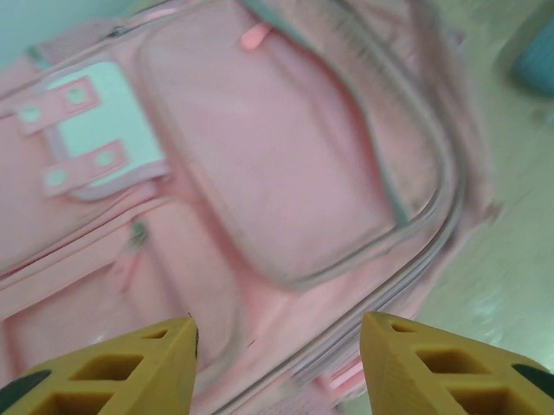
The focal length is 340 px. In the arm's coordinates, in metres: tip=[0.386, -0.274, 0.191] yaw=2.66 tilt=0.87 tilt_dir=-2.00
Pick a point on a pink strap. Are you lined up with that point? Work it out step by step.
Pink strap: at (70, 175)
Spot straight below the gripper: (285, 340)
Offset right in the image ≈ -0.152 m
Offset up in the image ≈ 0.108 m
Image right, in the arm's axes = (cos(yaw), sin(yaw)) = (cos(2.66), sin(2.66)) = (-0.886, 0.463)
Image up, in the arm's axes = (-sin(yaw), cos(yaw)) = (-0.463, -0.886)
Move = offset right · image right + offset up · image up = -0.152 · (-0.886, 0.463) + 0.108 · (-0.463, -0.886) = (0.085, -0.166) m
Goal = tip + move = (0.386, -0.274) + (0.085, -0.166) = (0.471, -0.440) m
Length of the move = √(0.085² + (-0.166)²) = 0.186 m
Lined up (within 0.02 m)? 0.186 ≥ 0.02, so no
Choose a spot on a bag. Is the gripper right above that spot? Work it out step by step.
Bag: at (264, 169)
Spot straight below the gripper: (285, 340)
Offset right in the image ≈ -0.013 m
Offset up in the image ≈ 0.107 m
Image right, in the arm's axes = (cos(yaw), sin(yaw)) = (cos(2.66), sin(2.66)) = (-0.886, 0.463)
Image up, in the arm's axes = (-sin(yaw), cos(yaw)) = (-0.463, -0.886)
Move = offset right · image right + offset up · image up = -0.013 · (-0.886, 0.463) + 0.107 · (-0.463, -0.886) = (-0.038, -0.101) m
Goal = tip + move = (0.386, -0.274) + (-0.038, -0.101) = (0.348, -0.375) m
Length of the move = √((-0.038)² + (-0.101)²) = 0.108 m
Lined up (within 0.02 m)? 0.108 ≥ 0.02, so no
